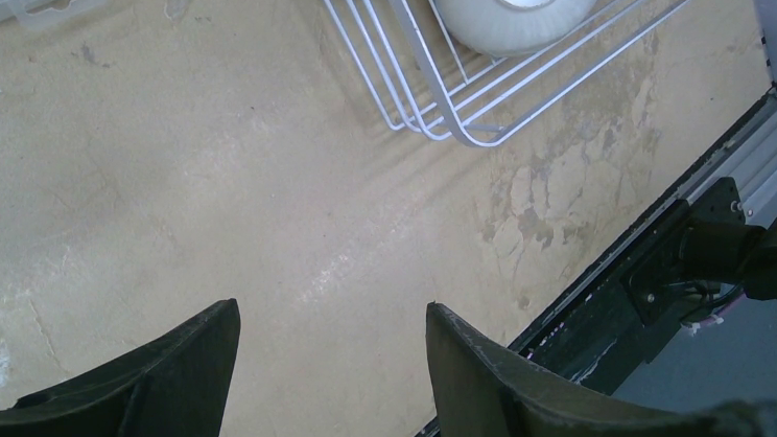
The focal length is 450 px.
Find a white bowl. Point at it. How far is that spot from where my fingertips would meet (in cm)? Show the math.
Where the fingertips would meet: pixel (331, 309), depth: about 14.8 cm
White bowl: pixel (505, 18), depth: about 28.2 cm
Forward = object depth - fingertip depth = 28.2 - 14.8 = 13.4 cm
Right of the fingertips: about 10.3 cm
Down from the fingertips: about -16.1 cm
Total distance = sqrt(forward^2 + right^2 + down^2) = sqrt(13.4^2 + 10.3^2 + (-16.1)^2) = 23.3 cm
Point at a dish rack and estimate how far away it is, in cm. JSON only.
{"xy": [475, 84], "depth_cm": 37.3}
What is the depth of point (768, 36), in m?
0.54
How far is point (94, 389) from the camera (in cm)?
7.8
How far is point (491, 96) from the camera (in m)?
0.38
